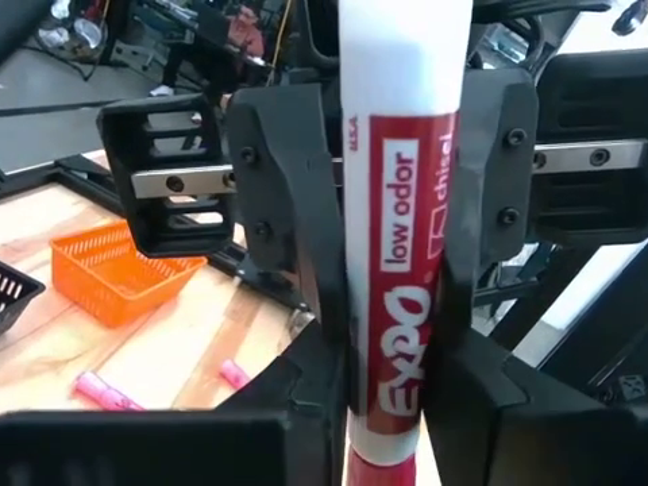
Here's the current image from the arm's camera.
Q: Checking: how far is the red EXPO label at (398, 257) from my camera right now? [inches] Just the number.
A: 2.9
Q: Tell me the distance from the viewpoint to point (601, 277). [inches] Just the number.
A: 124.0
Q: Relative to point (185, 273), how far back does point (4, 162) sit? [inches] Just the number.
A: 63.9
